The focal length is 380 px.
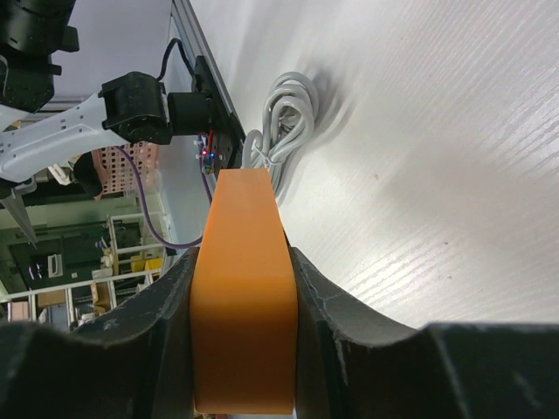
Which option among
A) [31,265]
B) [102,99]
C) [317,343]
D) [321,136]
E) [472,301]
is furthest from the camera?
[31,265]

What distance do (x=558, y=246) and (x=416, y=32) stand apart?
5.57 inches

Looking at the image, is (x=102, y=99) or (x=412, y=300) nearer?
(x=412, y=300)

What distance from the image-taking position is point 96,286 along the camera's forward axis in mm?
3756

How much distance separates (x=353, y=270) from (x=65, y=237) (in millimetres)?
5186

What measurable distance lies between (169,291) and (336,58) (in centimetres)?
26.0

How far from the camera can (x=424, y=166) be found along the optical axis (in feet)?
0.788

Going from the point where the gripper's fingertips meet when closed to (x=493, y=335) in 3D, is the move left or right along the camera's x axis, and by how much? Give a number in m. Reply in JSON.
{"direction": "right", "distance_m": 0.033}

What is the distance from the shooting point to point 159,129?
0.491 metres

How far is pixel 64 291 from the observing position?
360.6 centimetres

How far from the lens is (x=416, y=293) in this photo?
258mm

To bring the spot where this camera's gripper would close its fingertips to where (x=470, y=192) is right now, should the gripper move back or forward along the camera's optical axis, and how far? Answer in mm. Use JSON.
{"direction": "forward", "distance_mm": 67}

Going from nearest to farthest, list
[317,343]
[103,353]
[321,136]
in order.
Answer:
[103,353] < [317,343] < [321,136]

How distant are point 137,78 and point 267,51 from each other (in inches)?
7.36

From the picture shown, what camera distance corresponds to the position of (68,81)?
0.760 meters

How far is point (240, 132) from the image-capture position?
0.485m

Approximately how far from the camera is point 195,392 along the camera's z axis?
0.341 ft

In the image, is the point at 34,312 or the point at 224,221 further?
the point at 34,312

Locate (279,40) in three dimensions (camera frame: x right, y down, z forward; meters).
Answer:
(0.000, -0.167, 0.373)

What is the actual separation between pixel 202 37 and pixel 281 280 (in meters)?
0.561

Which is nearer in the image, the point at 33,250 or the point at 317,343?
the point at 317,343

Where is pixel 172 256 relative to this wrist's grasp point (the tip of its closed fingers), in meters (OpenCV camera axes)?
(-0.245, 0.096, 0.746)

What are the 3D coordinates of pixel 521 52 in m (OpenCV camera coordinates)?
(0.112, -0.073, 0.185)

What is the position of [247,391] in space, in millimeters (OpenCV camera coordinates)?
(-9, 51, 104)

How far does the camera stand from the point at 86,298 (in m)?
3.699

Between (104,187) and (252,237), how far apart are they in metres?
0.950

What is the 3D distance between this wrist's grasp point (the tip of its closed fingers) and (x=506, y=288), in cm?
14.4
